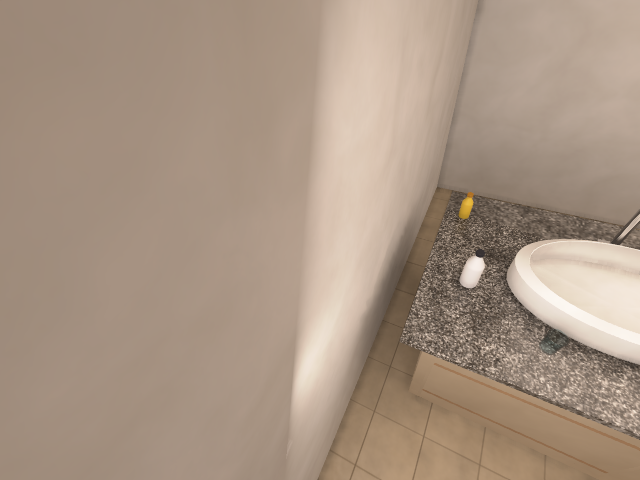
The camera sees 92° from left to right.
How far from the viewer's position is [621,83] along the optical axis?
2060 millimetres

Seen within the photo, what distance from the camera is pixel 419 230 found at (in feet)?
9.409

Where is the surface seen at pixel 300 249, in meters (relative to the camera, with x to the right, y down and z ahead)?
(-0.042, 0.021, 0.675)

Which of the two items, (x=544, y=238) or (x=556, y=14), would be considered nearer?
(x=544, y=238)

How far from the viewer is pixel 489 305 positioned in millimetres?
1374

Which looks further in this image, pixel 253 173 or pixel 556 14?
pixel 556 14

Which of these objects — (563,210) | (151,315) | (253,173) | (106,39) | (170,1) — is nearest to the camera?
(106,39)

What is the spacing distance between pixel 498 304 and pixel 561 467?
3.498 feet

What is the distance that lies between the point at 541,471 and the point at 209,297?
211.0 centimetres

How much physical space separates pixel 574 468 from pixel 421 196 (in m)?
1.771

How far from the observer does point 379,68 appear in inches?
31.34

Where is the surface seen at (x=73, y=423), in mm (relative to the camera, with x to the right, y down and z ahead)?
(-247, 184, 311)

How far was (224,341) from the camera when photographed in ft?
1.676

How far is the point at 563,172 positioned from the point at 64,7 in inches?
129.19

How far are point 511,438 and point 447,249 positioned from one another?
1.104 m

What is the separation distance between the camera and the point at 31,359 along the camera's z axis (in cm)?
26.0

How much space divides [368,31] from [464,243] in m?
1.245

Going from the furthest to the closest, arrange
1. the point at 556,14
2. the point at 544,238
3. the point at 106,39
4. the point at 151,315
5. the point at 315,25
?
the point at 556,14
the point at 544,238
the point at 315,25
the point at 151,315
the point at 106,39

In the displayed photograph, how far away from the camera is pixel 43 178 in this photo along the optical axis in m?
0.233

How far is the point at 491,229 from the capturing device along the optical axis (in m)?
1.671

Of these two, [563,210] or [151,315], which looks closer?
[151,315]

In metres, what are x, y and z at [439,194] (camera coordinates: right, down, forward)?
(1.224, -0.466, 3.176)

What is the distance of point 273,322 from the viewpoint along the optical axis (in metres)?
0.656
